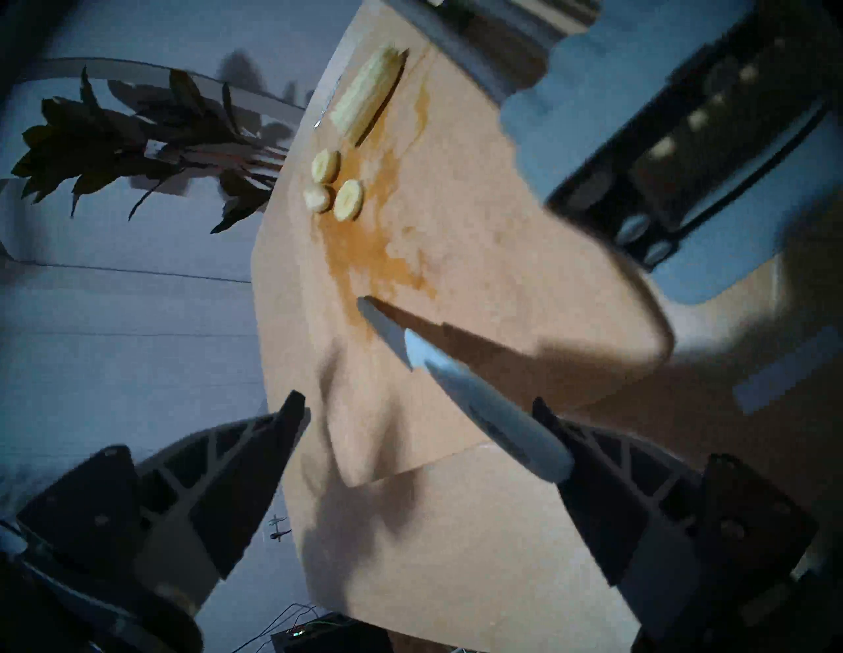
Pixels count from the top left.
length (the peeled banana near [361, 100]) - 7.4 cm
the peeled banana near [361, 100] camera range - 22.1 cm
